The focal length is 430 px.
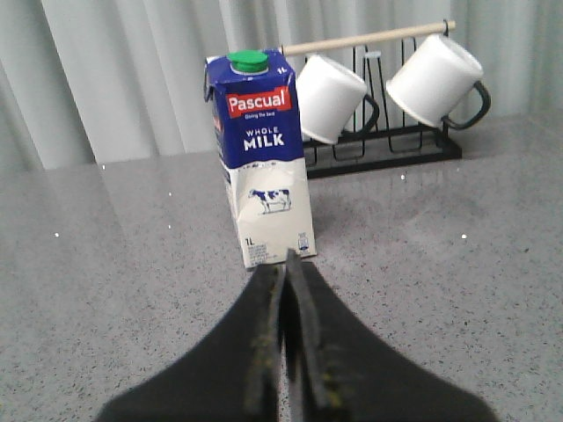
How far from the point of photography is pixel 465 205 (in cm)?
49.7

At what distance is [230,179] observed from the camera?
396 millimetres

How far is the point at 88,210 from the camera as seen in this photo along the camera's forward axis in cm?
62.4

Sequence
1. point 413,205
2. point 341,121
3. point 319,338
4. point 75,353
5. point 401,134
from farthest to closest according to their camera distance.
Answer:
point 401,134, point 341,121, point 413,205, point 75,353, point 319,338

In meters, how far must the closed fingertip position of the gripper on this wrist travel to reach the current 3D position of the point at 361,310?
0.266

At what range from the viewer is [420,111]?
0.559 m

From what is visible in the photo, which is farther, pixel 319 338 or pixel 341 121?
pixel 341 121

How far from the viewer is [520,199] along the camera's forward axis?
0.493m

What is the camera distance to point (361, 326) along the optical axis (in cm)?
7.9

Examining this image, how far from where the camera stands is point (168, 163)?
75.5 cm

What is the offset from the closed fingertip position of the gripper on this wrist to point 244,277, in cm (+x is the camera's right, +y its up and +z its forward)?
(-3.7, -5.0, 31.3)

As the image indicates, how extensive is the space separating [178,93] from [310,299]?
2.305 feet

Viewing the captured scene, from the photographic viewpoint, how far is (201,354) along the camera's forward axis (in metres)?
0.069

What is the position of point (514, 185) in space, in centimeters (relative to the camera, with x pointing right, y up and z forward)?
(27.7, 0.9, 52.2)

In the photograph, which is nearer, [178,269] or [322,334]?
[322,334]

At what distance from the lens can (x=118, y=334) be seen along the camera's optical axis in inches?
15.06

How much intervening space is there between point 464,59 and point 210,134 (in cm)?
43.3

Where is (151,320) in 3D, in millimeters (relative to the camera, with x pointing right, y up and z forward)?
(-117, -115, 393)

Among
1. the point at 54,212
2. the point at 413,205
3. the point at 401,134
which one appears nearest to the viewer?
the point at 413,205

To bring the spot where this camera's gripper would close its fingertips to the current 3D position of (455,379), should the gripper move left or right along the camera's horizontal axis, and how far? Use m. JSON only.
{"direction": "right", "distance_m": 0.117}

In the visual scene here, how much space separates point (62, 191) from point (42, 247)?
18.4cm

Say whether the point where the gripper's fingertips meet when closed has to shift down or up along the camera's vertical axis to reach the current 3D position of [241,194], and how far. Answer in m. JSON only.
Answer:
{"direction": "up", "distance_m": 0.032}

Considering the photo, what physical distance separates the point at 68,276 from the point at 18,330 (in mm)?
81

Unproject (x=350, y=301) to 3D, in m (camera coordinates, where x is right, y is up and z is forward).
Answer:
(0.059, -0.094, 0.377)

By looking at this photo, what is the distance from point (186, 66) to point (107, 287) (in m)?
0.412

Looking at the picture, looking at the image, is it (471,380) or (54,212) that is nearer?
(471,380)

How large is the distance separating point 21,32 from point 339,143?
0.549m
